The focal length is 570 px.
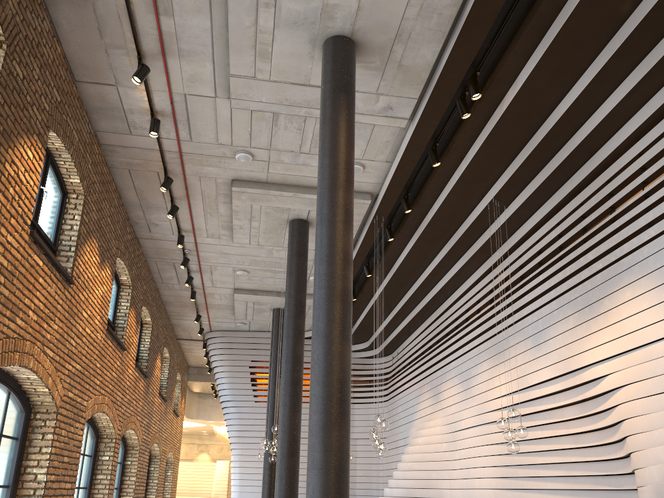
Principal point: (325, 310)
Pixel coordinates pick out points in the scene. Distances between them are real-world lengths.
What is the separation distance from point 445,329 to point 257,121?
664 cm

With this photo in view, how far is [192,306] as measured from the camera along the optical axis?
52.2 feet

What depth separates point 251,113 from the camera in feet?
25.3

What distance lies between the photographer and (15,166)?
18.7ft

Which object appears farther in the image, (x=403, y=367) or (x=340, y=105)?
(x=403, y=367)

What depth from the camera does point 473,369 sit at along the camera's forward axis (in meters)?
10.6

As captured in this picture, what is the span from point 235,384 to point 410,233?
927 cm

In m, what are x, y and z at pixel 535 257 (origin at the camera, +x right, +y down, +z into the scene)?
(3.26, -0.83, 8.88)

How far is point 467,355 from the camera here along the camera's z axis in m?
10.9

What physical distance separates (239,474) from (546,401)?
37.7 feet

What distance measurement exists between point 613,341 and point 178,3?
19.8ft

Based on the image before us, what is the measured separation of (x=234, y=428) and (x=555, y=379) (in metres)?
11.9

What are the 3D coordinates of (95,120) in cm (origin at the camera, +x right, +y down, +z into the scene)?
(-320, -265, 797)

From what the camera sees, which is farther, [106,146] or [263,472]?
[263,472]

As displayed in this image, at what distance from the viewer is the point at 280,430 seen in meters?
9.25

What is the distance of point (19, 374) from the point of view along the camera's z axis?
21.7 feet

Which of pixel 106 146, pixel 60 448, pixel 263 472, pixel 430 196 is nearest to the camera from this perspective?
pixel 60 448

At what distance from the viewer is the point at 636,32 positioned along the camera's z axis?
18.0 feet

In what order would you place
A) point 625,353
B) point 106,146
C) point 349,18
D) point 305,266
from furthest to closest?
point 305,266 > point 106,146 > point 625,353 > point 349,18

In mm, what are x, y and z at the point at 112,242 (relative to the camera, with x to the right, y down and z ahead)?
(-3603, -1151, 9678)

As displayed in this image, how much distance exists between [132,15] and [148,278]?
7702 millimetres

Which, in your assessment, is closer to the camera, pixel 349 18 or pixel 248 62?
pixel 349 18

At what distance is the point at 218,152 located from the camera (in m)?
8.62
